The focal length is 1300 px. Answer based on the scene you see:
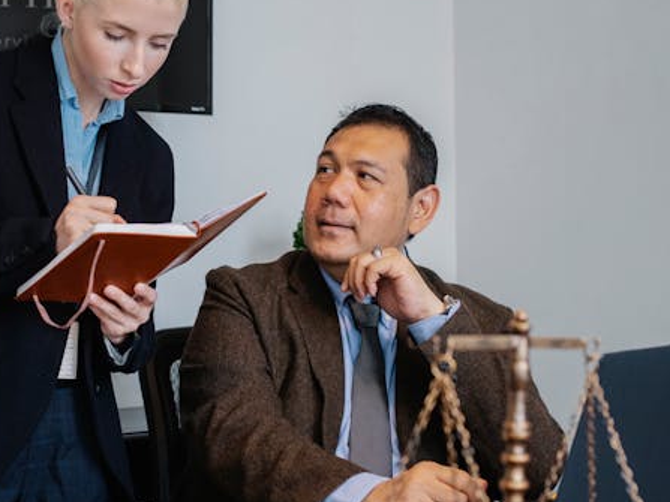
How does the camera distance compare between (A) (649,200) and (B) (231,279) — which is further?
(A) (649,200)

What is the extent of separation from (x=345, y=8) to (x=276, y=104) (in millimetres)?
350

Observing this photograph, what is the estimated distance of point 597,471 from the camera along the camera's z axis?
1399mm

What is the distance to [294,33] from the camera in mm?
3367

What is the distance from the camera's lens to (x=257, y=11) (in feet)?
10.8

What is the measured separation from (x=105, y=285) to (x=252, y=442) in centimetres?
31

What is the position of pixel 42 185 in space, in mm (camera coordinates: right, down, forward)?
(-448, -101, 1969)

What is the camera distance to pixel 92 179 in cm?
209

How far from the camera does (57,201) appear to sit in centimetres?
199

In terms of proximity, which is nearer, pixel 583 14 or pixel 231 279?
pixel 231 279

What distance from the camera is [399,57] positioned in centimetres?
357

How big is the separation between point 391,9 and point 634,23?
691mm

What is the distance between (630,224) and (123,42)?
1.63 meters

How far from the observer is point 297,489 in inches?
66.2

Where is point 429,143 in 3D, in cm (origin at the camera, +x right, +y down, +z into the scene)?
(16, -18, 218)

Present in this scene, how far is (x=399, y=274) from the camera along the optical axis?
1.88m

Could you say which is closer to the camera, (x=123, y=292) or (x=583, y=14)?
(x=123, y=292)

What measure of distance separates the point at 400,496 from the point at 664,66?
70.9 inches

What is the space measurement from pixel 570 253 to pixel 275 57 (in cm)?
90

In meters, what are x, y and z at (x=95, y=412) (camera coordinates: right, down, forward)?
(-0.37, 0.25, 1.98)

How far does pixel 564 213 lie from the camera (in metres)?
3.35
